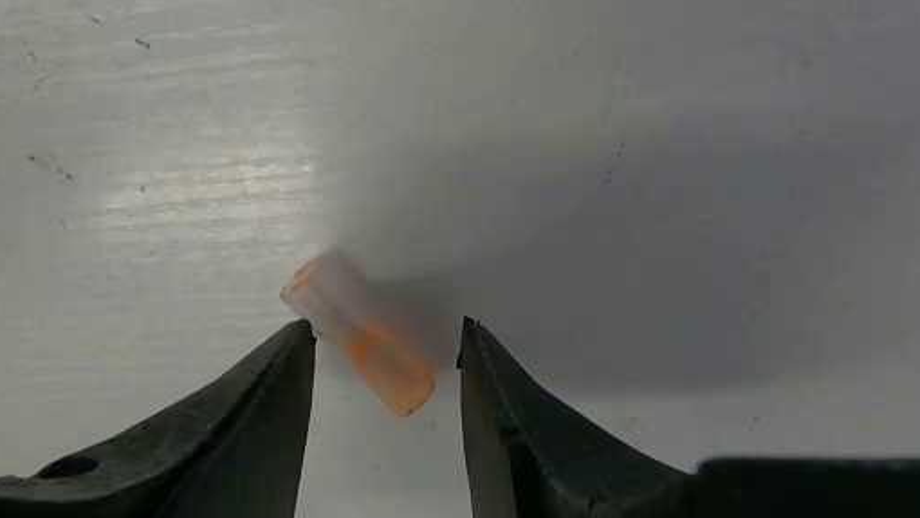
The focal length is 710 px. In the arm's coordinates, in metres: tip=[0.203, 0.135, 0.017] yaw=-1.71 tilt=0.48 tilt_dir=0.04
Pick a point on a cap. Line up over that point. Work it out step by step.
Cap: at (358, 333)
Spot straight below the gripper: (390, 318)
Error right in the image ≈ -0.008 m
Error up in the image ≈ -0.004 m
Image right, in the arm's axes = (cos(yaw), sin(yaw)) = (cos(-1.71), sin(-1.71)) = (-0.139, -0.990)
Image up, in the arm's axes = (-sin(yaw), cos(yaw)) = (0.990, -0.139)
Move = error right * image right + error up * image up = -0.008 * (-0.139, -0.990) + (-0.004) * (0.990, -0.139) = (-0.003, 0.008) m
New position = tip + move = (0.203, 0.135) + (-0.003, 0.008) = (0.200, 0.143) m
Distance to move = sqrt((-0.003)^2 + 0.008^2) = 0.009 m
Lined up before moving (within 0.02 m)? 0.009 < 0.02, so yes
